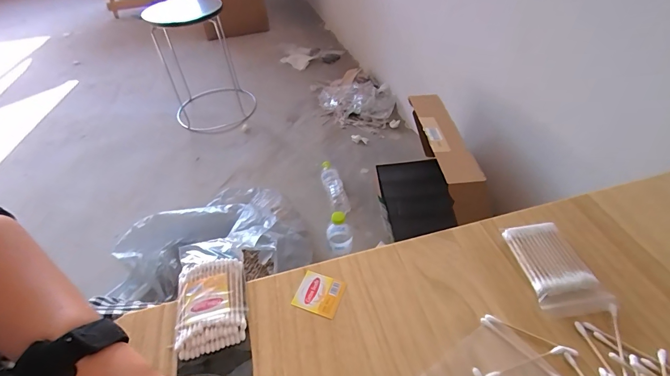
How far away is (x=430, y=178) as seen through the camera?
103.0 cm

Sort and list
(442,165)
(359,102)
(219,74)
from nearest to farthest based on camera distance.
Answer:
(442,165), (359,102), (219,74)

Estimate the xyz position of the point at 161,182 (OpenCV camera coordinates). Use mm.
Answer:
(-661, -20, 1294)

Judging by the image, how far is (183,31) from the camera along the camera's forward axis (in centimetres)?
215.0

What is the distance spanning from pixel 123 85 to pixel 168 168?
3.032ft

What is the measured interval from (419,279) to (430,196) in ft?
2.201

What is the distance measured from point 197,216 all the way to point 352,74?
105.0 cm

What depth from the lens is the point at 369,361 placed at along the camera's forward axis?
0.283m

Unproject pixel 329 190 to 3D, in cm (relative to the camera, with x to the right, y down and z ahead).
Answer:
(-1.8, 0.9, 109.6)

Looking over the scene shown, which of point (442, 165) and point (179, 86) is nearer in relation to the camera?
point (442, 165)

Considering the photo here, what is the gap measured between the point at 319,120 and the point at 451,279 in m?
1.218

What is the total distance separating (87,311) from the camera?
0.827 ft

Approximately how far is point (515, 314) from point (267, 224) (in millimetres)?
625

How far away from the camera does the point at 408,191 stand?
3.313ft

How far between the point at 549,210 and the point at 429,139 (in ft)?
1.376

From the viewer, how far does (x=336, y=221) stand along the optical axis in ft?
2.533

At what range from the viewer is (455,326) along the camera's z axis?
11.80 inches

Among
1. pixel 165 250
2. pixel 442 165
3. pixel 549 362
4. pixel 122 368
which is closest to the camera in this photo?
pixel 122 368

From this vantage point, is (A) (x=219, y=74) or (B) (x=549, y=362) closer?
(B) (x=549, y=362)

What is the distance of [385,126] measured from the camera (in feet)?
4.536

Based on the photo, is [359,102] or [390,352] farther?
[359,102]

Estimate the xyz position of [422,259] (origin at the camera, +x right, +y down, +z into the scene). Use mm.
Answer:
(91, 74, 351)

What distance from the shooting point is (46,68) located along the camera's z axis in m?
2.095
